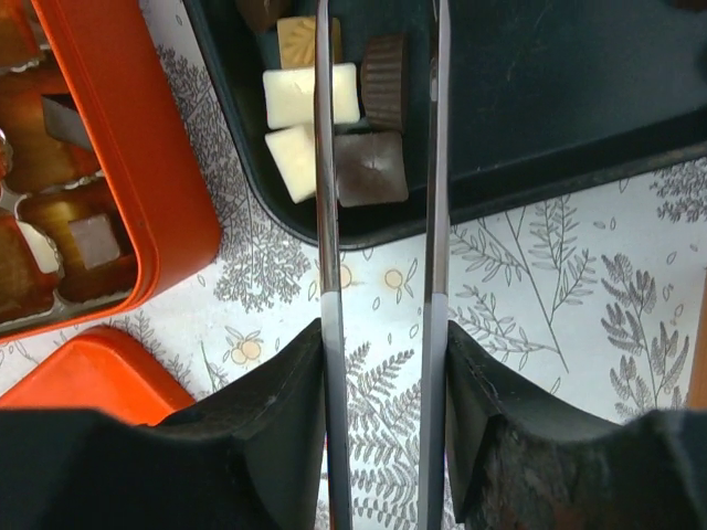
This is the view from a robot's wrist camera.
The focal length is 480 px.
Query: Between the orange box @ (129,155) and the surface at (632,275), what's closest to the camera?
(a) the orange box @ (129,155) (b) the surface at (632,275)
Result: a
Query: how far is the surface at (261,63) from the orange box @ (129,155) in real life
(a) 6cm (b) 4cm
Result: a
Query: What is the distance between the camera and the surface at (261,63)?
(a) 13cm (b) 20cm
Result: b
